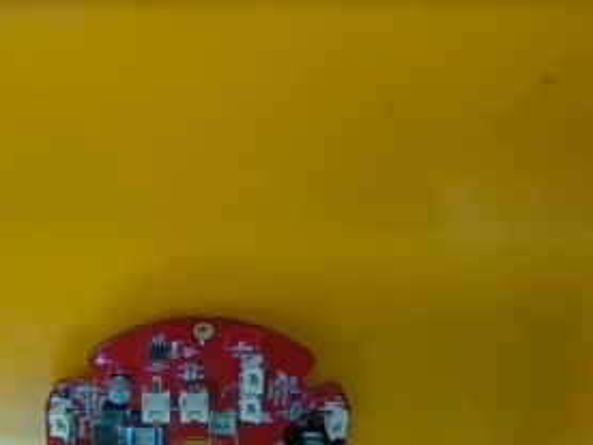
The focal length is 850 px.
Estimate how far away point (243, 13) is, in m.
0.23
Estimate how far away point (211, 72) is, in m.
0.23
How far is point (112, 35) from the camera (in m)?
0.23
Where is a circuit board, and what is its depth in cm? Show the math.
Location: (254, 413)
Edges: (46, 431), (346, 431)
Apparent size = 346 − 46 = 300 px
True size ≈ 9.0 cm
Distance = focal length × true size ÷ apparent size = 850 × 9.0 ÷ 300 = 25.5 cm
